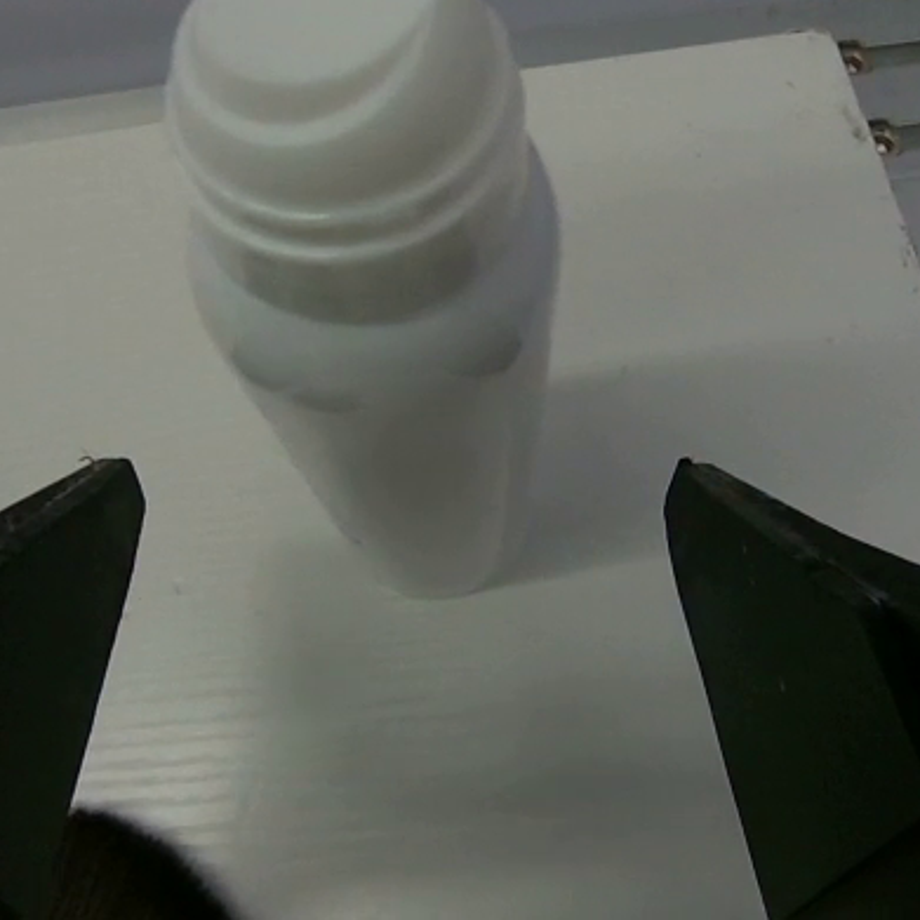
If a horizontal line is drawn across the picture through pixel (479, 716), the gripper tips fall above it.
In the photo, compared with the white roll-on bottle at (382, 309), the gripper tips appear lower.
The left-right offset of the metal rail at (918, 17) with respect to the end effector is 6.2 inches right.
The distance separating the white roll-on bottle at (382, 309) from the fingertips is 2.5 inches.
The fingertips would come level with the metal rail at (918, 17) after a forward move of 7.0 inches.
